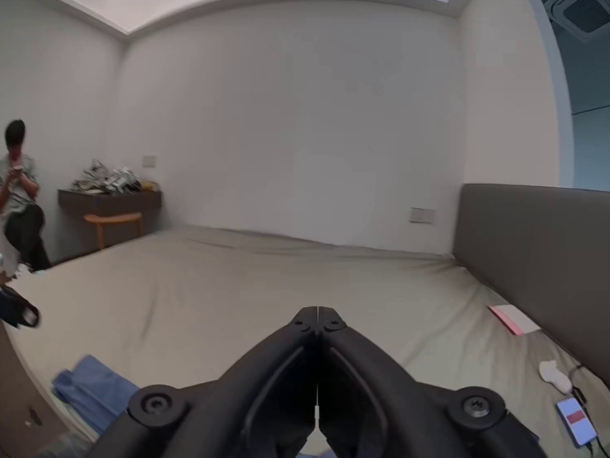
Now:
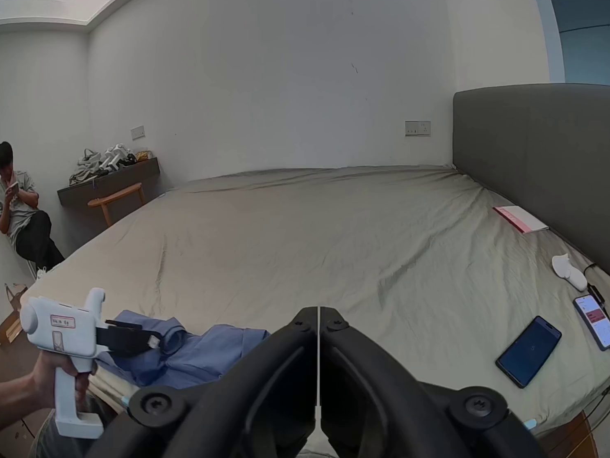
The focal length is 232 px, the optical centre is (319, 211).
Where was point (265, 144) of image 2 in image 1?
[271, 208]
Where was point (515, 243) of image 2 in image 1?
[506, 348]
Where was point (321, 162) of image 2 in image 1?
[322, 236]
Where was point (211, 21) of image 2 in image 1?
[244, 72]
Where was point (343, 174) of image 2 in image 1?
[343, 253]
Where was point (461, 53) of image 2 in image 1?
[475, 145]
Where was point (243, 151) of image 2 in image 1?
[248, 210]
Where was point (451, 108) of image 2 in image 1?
[457, 199]
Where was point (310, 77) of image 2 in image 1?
[327, 150]
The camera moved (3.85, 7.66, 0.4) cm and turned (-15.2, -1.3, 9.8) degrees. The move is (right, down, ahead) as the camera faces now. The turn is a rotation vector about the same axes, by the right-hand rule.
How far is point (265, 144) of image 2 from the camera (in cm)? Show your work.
Same point in image 1: (271, 208)
Lens distortion: small
With the camera's turn undone = (271, 208) rotated by (15.2, 1.3, -9.8) degrees = (270, 153)
Parallax in y = 153 - 144 = 9 px, too small to triangulate
Depth by eye ~ 149.6 cm
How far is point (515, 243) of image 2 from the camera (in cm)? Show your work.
Same point in image 1: (506, 348)
Lens distortion: too large to triangulate
Depth by eye ~ 53.0 cm
